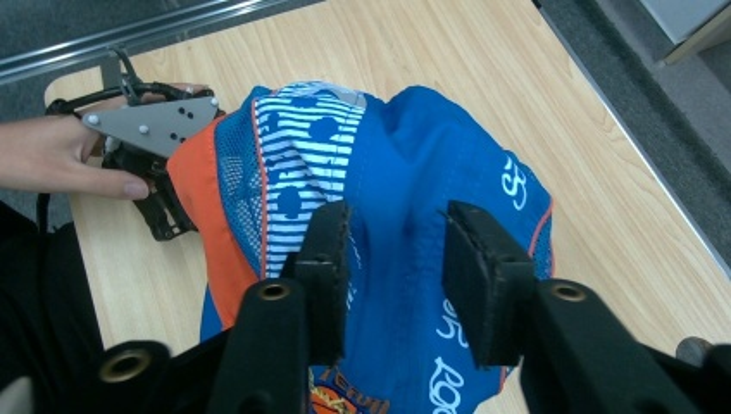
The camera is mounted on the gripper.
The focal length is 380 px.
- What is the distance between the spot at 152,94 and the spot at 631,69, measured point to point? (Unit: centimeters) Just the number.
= 146.4
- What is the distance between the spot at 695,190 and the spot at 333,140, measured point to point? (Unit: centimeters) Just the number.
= 140.3
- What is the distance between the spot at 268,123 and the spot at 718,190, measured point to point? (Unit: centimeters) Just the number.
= 147.4
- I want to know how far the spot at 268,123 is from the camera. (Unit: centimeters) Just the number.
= 14.5
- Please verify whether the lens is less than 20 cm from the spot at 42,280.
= nope
